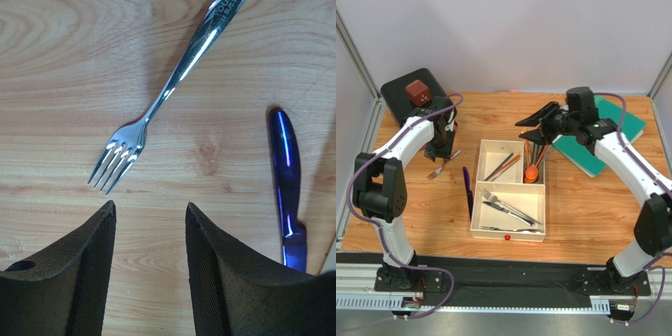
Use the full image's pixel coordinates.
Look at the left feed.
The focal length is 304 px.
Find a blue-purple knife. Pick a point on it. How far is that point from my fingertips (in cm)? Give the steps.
Where the fingertips would meet: at (150, 209), depth ≈ 14.9 cm
Blue-purple knife: at (285, 175), depth ≈ 20.9 cm
Ahead = object depth - fingertip depth = 20.9 - 14.9 = 6.0 cm
Right of the fingertips ≈ 9.3 cm
Down from the fingertips ≈ -1.6 cm
Total distance = √(ahead² + right² + down²) = √(6.0² + 9.3² + (-1.6)²) = 11.2 cm
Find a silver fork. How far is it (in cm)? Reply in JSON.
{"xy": [157, 105], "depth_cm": 19.7}
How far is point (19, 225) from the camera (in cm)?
28.1
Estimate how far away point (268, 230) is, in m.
0.245
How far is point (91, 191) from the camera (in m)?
0.248
